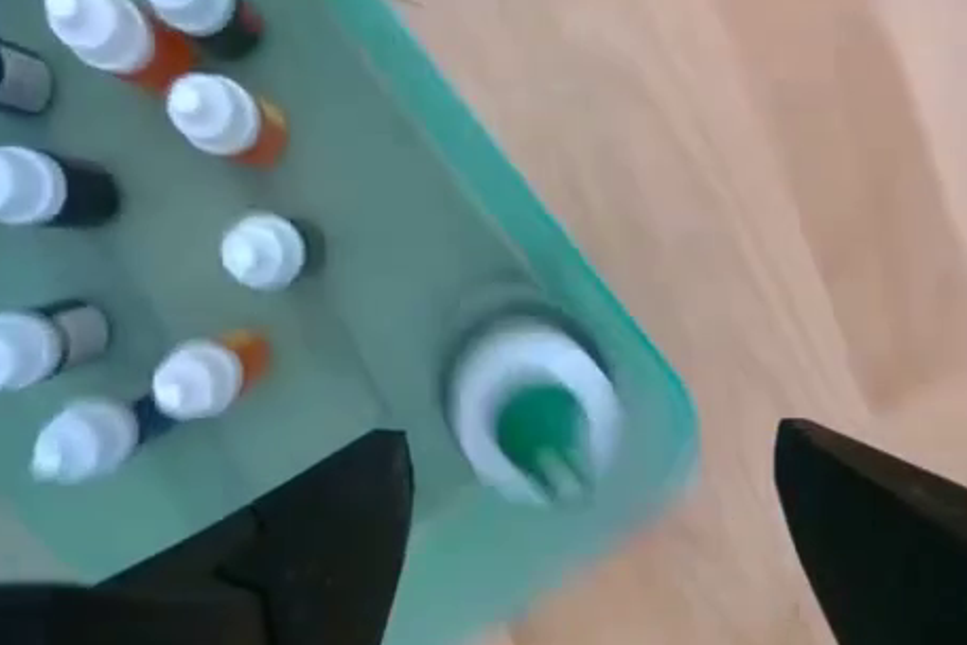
Q1. The white cap near column 88, row 438 or the round cap near column 261, row 242: which is closer to the fingertips of the gripper?
A1. The round cap.

Q2. To put the green tray near column 397, row 177 where the white cap near column 88, row 438 is, should it go right or left in the photo?
A2. Left.

Q3. Vertically in the image, from the white cap near column 88, row 438 to the green tray near column 397, row 177: up or down?
A3. Up.

